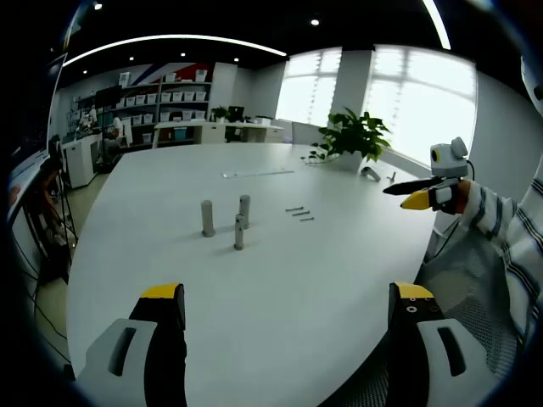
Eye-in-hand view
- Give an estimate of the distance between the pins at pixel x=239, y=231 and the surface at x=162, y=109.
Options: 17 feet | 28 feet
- 17 feet
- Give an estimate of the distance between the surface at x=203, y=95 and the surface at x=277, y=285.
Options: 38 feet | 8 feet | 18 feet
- 18 feet
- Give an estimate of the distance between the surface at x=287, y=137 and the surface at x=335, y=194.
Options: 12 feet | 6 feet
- 12 feet
